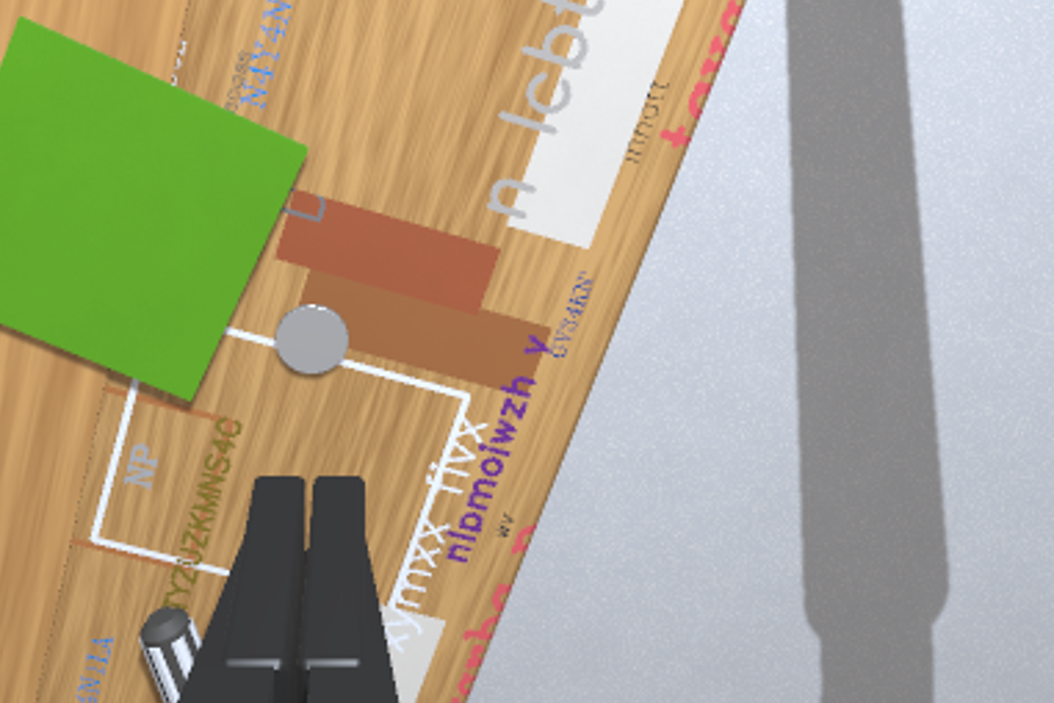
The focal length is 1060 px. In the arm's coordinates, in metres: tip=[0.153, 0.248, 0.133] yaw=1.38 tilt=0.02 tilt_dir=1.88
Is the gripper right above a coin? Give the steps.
Coin: pixel (311, 339)
Where the gripper would land: (332, 171)
Error right in the image ~ -0.006 m
Error up in the image ~ -0.047 m
Image right, in the arm's axes = (cos(yaw), sin(yaw)) = (cos(1.38), sin(1.38)) = (0.190, 0.982)
Image up, in the arm's axes = (-sin(yaw), cos(yaw)) = (-0.982, 0.190)
Move = error right * image right + error up * image up = -0.006 * (0.190, 0.982) + (-0.047) * (-0.982, 0.190) = (0.045, -0.015) m
Goal = tip + move = (0.153, 0.248) + (0.045, -0.015) = (0.198, 0.233) m
Distance to move = sqrt(0.045**2 + (-0.015)**2) = 0.047 m
Lined up (within 0.02 m)? 0.047 >= 0.02, so no
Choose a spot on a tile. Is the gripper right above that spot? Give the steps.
Tile: pixel (109, 211)
Where the gripper would land: (332, 171)
Error right in the image ~ -0.059 m
Error up in the image ~ -0.009 m
Image right, in the arm's axes = (cos(yaw), sin(yaw)) = (cos(1.38), sin(1.38)) = (0.190, 0.982)
Image up, in the arm's axes = (-sin(yaw), cos(yaw)) = (-0.982, 0.190)
Move = error right * image right + error up * image up = -0.059 * (0.190, 0.982) + (-0.009) * (-0.982, 0.190) = (-0.002, -0.060) m
Goal = tip + move = (0.153, 0.248) + (-0.002, -0.060) = (0.151, 0.188) m
Distance to move = sqrt((-0.002)**2 + (-0.060)**2) = 0.060 m
Lined up (within 0.02 m)? 0.060 >= 0.02, so no
